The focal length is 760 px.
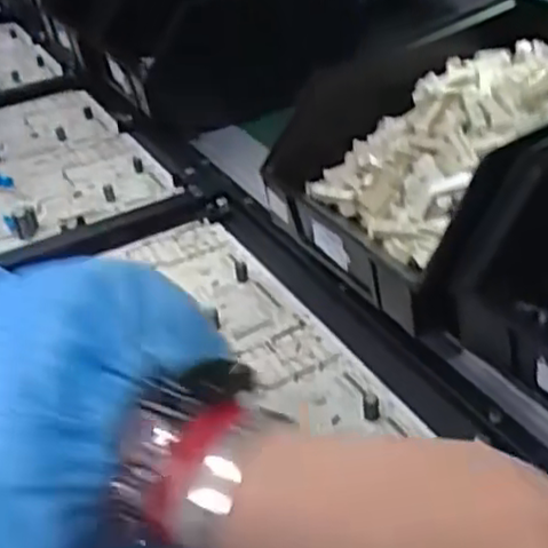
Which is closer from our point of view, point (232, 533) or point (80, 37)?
point (232, 533)

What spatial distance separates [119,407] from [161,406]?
1.2 centimetres

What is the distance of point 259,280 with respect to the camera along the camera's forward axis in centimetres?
49.9

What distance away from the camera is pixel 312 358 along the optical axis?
43.3 cm

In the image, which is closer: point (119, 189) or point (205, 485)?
point (205, 485)

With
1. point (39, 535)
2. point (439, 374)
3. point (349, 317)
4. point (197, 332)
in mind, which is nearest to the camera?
point (39, 535)

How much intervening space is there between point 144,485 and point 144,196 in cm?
41.9

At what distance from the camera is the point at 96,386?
0.230 m

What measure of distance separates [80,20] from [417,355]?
564 millimetres

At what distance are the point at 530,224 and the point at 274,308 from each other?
17.2 cm

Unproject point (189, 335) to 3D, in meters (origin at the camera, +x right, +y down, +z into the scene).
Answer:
(-0.030, 0.021, 0.270)

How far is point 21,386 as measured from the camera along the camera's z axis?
0.731ft

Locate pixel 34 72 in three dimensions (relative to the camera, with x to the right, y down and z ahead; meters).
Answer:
(-0.291, -0.245, 0.917)

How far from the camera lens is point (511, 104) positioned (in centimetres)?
45.1

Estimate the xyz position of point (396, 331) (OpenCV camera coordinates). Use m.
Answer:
(0.071, 0.033, 0.445)

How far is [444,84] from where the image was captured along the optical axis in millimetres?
473

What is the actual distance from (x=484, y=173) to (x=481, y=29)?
0.645 ft

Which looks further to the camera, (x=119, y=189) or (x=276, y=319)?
(x=119, y=189)

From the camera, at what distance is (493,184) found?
34.8cm

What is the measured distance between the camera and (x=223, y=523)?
22.3cm

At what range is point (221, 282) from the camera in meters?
0.509

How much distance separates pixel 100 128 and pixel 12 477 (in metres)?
0.574

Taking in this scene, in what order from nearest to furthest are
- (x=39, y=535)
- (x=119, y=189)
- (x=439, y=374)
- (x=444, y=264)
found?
(x=39, y=535)
(x=444, y=264)
(x=439, y=374)
(x=119, y=189)
